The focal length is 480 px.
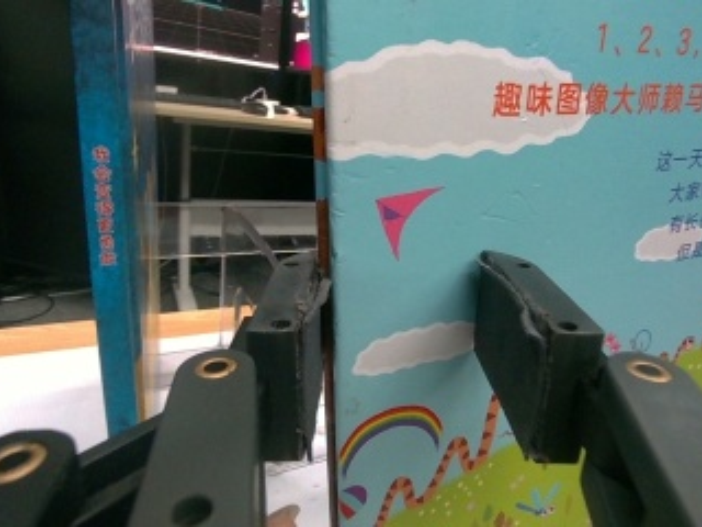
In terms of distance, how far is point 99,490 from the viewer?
0.200ft

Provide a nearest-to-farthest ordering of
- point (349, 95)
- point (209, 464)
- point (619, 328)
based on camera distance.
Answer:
point (209, 464) → point (349, 95) → point (619, 328)

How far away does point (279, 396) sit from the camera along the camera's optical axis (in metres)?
0.074

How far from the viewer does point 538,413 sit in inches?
2.83

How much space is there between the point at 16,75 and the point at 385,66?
186.0 cm

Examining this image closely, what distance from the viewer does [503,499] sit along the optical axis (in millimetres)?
124

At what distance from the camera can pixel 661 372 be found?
6.6 centimetres

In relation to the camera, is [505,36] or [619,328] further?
[619,328]

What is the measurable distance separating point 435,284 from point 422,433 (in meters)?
0.033

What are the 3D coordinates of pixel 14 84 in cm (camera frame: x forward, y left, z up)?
(150.3, 106.4, 56.5)

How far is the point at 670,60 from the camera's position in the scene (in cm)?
10.0

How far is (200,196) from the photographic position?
1886 mm

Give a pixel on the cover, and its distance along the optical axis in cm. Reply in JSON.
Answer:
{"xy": [551, 165], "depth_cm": 9.6}

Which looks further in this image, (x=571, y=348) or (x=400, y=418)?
(x=400, y=418)

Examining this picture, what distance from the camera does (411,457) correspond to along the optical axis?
0.330ft

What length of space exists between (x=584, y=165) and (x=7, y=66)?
189.6cm

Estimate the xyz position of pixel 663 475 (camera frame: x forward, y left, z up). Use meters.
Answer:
(0.051, -0.034, -0.023)

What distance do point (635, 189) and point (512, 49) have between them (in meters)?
0.047
